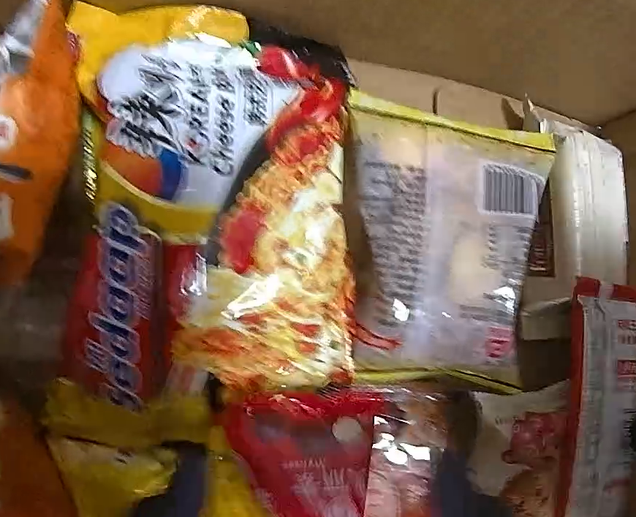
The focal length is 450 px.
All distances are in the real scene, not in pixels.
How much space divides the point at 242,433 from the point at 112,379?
4.4 centimetres

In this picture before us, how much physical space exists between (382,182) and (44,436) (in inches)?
5.67

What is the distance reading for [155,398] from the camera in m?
0.125

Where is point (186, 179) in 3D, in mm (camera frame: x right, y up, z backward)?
(-38, 24, -127)

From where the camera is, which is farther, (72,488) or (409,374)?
(409,374)

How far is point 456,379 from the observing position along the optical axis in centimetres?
16.5

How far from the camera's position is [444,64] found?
0.625 feet

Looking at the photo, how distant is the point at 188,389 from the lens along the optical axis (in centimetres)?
12.8

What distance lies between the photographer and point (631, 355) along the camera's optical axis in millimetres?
171

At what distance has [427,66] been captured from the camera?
7.61 inches

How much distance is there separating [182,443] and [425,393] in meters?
0.095

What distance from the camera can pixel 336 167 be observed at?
149mm

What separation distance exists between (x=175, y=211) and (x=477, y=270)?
10.0 cm

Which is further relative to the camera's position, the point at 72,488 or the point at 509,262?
the point at 509,262

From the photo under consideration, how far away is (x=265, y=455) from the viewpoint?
0.129 meters

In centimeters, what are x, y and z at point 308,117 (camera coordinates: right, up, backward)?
(-0.3, 4.8, -14.7)

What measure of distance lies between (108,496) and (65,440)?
0.075 feet

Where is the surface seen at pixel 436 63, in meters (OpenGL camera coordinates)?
(0.054, 0.092, -0.191)

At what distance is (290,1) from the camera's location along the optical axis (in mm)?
152

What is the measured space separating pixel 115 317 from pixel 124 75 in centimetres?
7.7
